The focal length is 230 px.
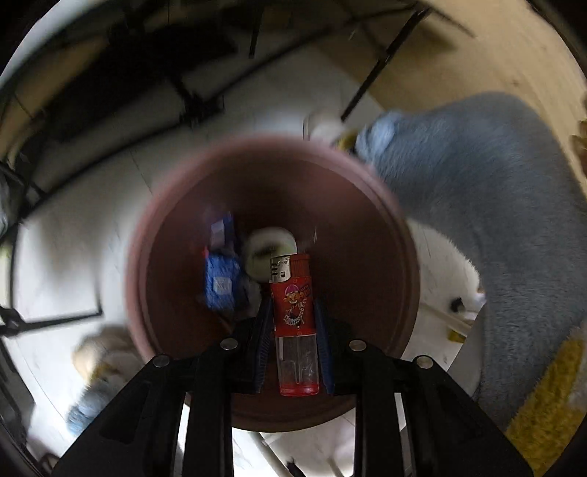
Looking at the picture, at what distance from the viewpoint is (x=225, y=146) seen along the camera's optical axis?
0.166 metres

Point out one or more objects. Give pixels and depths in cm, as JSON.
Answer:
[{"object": "brown trash bin", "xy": [371, 235], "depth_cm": 23.5}, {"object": "red lighter", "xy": [293, 308], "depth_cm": 12.3}, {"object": "tape roll", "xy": [269, 250], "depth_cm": 31.9}, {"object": "blue packet", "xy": [219, 282], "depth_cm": 25.1}]

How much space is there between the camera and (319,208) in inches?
10.53

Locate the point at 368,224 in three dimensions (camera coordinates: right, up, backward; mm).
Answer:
(81, 21, -231)

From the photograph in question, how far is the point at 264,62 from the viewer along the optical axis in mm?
584

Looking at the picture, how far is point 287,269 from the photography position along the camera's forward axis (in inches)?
5.23

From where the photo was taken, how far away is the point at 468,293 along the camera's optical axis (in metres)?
0.759

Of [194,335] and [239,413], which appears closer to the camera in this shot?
[239,413]

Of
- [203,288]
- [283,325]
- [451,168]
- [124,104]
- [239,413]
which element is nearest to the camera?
[283,325]

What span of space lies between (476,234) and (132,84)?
0.835 meters

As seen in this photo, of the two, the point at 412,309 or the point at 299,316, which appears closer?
the point at 299,316

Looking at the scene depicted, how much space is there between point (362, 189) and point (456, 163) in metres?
0.110

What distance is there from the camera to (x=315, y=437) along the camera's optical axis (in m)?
0.444

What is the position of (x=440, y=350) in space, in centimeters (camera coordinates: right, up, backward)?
(58.7, -41.7, -67.8)

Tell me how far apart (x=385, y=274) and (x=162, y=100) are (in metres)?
0.709

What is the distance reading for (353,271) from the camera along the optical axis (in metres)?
0.275

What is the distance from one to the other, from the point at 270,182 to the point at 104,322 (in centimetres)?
52.2

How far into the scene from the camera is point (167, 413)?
4.8cm
